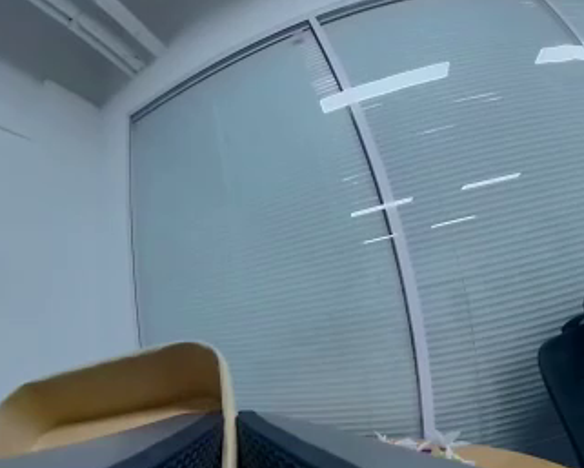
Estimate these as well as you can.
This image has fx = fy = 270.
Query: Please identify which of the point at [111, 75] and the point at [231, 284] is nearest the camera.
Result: point at [231, 284]
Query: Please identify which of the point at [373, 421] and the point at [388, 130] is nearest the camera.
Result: point at [373, 421]
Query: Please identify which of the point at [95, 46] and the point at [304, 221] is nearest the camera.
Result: point at [304, 221]
